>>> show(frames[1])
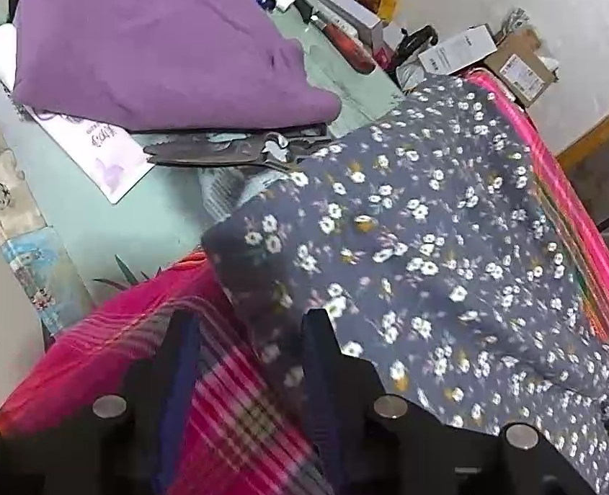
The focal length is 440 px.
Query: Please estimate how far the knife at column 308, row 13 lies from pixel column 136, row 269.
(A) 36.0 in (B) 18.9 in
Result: B
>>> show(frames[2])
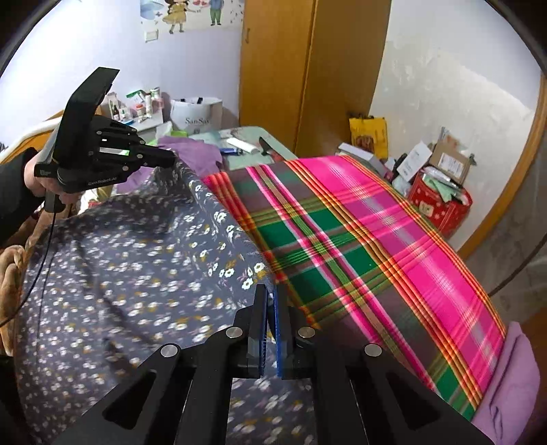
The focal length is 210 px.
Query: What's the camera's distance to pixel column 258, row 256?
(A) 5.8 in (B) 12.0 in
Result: A
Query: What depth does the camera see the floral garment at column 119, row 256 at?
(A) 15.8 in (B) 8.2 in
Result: B
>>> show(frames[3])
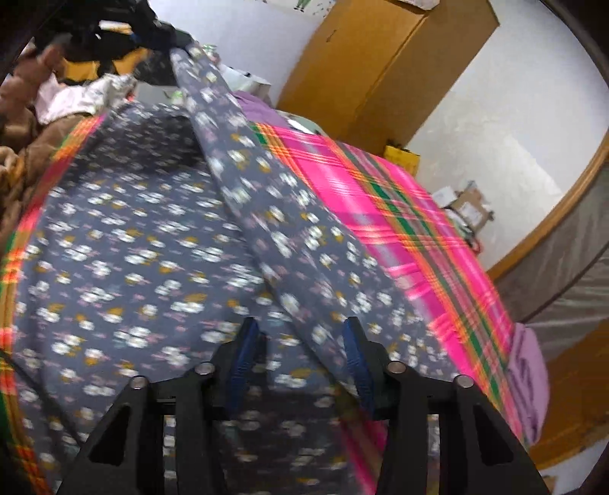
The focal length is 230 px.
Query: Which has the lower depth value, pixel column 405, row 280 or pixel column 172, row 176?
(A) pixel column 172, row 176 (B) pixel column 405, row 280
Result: A
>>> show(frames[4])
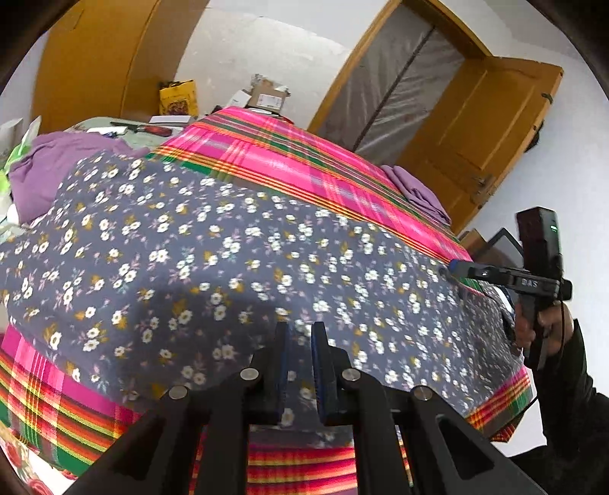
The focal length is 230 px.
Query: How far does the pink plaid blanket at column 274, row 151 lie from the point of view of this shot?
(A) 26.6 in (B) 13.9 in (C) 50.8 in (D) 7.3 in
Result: B
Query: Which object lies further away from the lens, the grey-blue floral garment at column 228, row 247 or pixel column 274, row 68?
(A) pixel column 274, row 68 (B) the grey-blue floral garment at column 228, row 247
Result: A
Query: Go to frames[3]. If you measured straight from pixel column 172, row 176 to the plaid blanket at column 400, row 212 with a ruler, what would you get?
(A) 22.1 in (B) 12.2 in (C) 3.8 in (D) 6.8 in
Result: B
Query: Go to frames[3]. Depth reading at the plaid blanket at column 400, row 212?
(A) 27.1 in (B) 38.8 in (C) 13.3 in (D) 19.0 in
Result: C
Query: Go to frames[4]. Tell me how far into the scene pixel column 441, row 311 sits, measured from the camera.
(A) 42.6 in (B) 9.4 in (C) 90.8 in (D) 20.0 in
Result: B
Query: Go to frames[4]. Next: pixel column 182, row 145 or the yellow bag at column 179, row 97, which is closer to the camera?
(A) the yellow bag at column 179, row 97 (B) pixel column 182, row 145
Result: B
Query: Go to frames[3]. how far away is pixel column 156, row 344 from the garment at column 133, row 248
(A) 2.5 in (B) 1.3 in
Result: A
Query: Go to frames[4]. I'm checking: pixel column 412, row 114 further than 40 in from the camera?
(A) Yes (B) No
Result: A
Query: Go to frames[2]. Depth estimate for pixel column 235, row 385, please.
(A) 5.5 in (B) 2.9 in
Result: A
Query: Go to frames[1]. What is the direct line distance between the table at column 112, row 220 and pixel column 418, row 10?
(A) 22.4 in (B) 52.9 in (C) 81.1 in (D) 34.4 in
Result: B
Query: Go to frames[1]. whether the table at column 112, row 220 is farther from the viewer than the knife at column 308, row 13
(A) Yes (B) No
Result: B
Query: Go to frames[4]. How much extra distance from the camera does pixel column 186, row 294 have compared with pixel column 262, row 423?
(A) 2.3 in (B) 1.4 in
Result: A
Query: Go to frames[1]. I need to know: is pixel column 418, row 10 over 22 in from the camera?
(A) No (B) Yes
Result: B
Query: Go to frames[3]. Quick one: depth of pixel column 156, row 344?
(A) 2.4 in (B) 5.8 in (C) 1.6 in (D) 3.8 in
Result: D
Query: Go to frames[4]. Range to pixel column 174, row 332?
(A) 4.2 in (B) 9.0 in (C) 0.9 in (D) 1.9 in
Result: A
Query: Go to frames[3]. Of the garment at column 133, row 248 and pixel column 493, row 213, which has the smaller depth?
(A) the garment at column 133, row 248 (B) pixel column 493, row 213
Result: A
